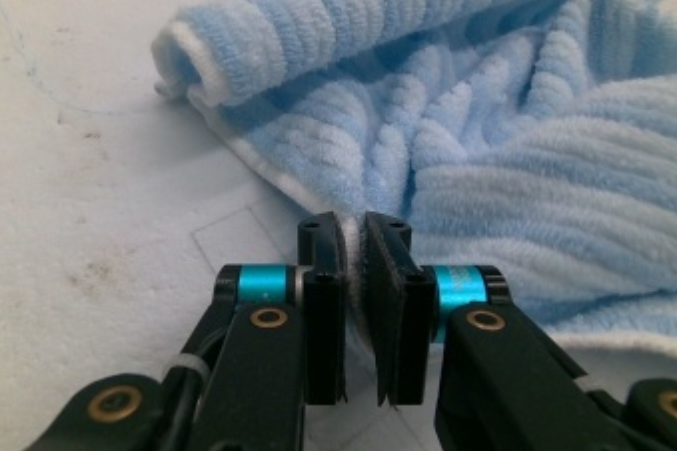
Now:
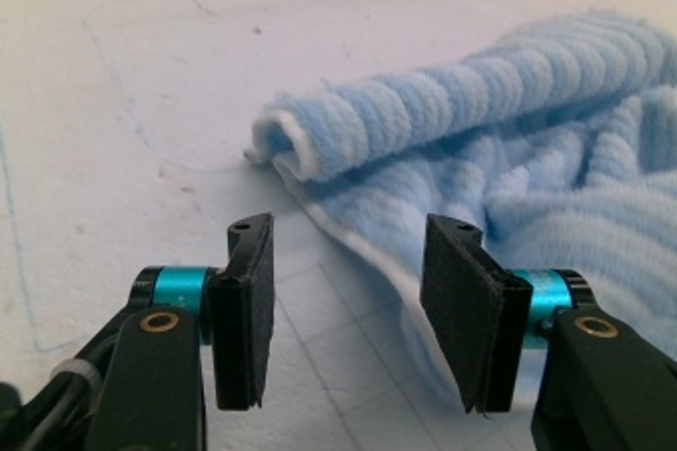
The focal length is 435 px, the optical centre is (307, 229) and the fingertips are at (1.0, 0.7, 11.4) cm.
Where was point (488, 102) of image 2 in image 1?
out of view
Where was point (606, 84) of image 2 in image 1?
out of view
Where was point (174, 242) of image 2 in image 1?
[78, 196]
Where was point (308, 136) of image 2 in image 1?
[207, 47]
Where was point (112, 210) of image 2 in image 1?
[2, 166]
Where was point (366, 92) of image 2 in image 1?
out of view
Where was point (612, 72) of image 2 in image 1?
out of view
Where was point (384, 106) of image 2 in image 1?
[298, 6]
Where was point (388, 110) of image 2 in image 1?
[303, 11]
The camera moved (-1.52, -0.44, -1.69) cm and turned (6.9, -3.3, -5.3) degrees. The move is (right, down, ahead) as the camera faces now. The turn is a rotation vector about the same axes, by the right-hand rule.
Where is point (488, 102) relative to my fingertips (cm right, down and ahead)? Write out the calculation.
Same point in image 1: out of view, so can't triangulate
Depth by eye: about 17.3 cm
Right of the camera = (x - centre x) * depth / focal length = (488 - 307) * 17.3 / 435 = 7.2 cm
Down from the camera = (y - centre y) * depth / focal length = (102 - 229) * 17.3 / 435 = -5.1 cm
From the fingertips = (right, down, depth) - fingertips = (7.2, -5.1, 17.3) - (1.0, 0.7, 11.4) = (6.2, -5.8, 5.9) cm
Is that point where the fingertips would close? no
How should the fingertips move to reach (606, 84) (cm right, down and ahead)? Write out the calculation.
Same point in image 1: out of view, so can't triangulate
Depth by eye: about 19.1 cm
Right of the camera = (x - centre x) * depth / focal length = (606 - 307) * 19.1 / 435 = 13.1 cm
Down from the camera = (y - centre y) * depth / focal length = (84 - 229) * 19.1 / 435 = -6.4 cm
From the fingertips = (right, down, depth) - fingertips = (13.1, -6.4, 19.1) - (1.0, 0.7, 11.4) = (12.1, -7.1, 7.7) cm
Is that point where the fingertips would close? no
